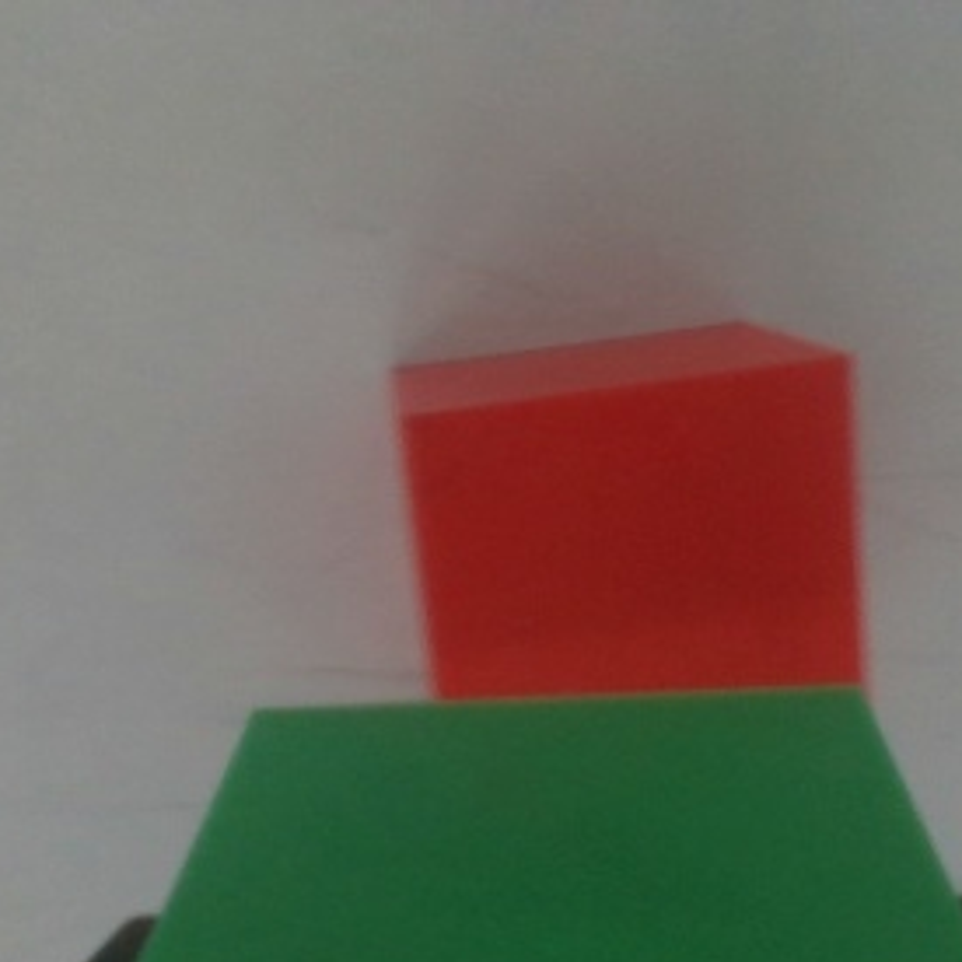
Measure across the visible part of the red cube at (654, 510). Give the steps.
Real size ≈ 4.9 cm
Edges: (412, 520), (860, 502)
Size in the image = √((860 − 412)² + (520 − 502)²) = 448 px
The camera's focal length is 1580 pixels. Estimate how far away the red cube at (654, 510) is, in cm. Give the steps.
Distance = focal length × real size / size in the image = 1580 × 4.9 / 448 = 17.3 cm
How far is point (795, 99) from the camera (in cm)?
21.0
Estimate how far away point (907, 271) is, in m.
0.217
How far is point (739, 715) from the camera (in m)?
0.137
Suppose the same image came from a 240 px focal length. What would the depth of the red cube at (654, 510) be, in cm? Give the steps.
Distance = focal length × real size / size in the image = 240 × 4.9 / 448 = 2.6 cm
